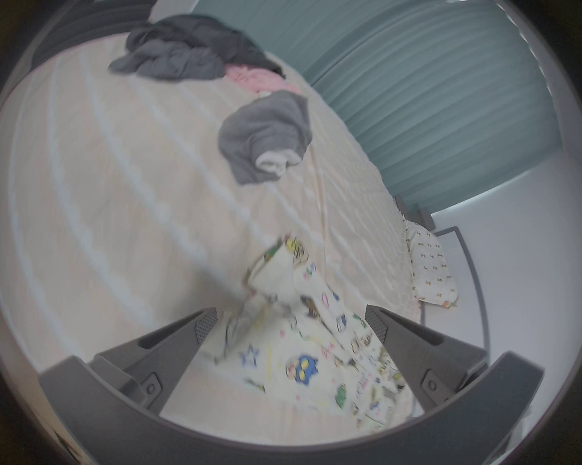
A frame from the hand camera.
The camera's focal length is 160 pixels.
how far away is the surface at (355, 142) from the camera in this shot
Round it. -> 91 cm
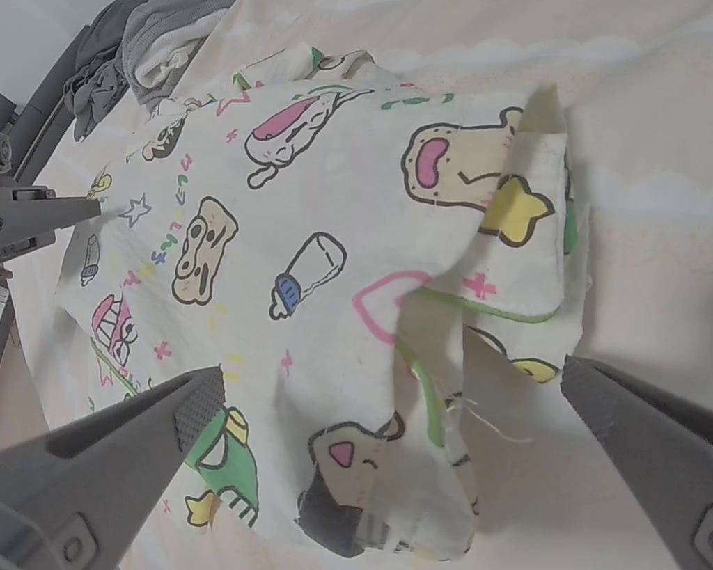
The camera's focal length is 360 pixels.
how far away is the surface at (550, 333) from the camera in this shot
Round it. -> 10 cm
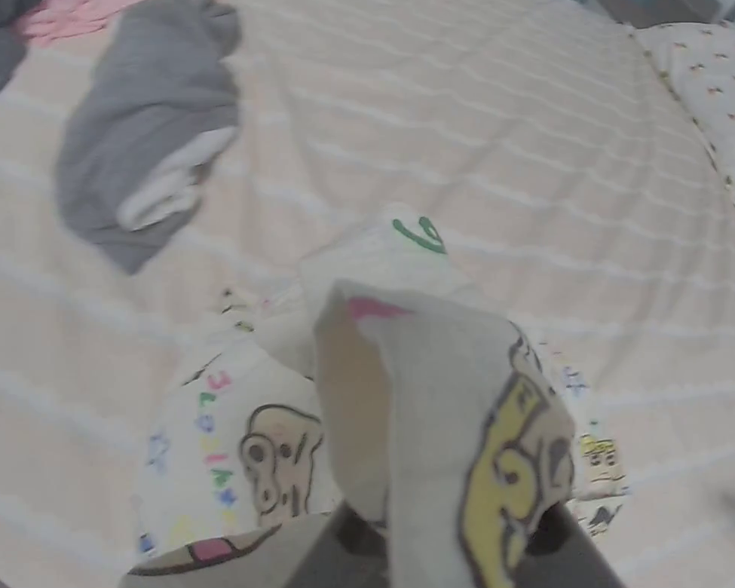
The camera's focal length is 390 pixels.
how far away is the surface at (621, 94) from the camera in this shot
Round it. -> 62 cm
